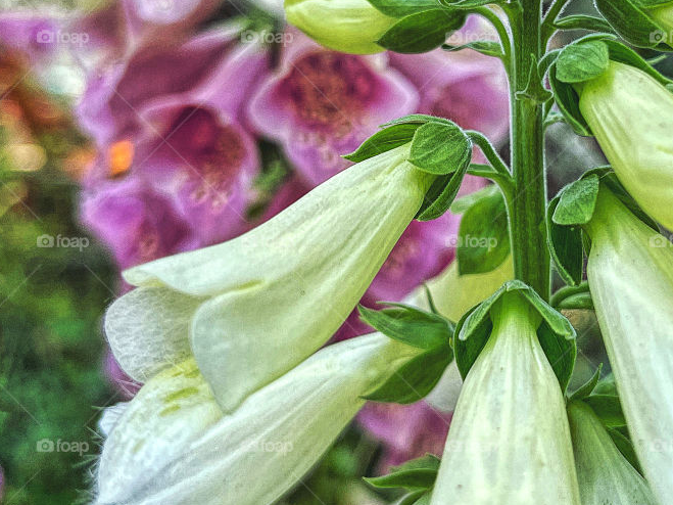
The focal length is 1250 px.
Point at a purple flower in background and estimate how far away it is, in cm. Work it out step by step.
Position in the image: (328, 103)
Edges: (251, 124), (410, 83)
Apparent size = √((410 − 251)² + (124 − 83)²) = 164 px
Real size ≈ 2.7 cm
Distance from the camera = focal length × real size ÷ apparent size = 1250 × 2.7 ÷ 164 = 20.6 cm
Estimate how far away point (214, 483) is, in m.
0.15
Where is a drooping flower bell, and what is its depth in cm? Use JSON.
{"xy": [230, 452], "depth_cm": 15.3}
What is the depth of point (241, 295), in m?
0.14
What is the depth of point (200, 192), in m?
0.21
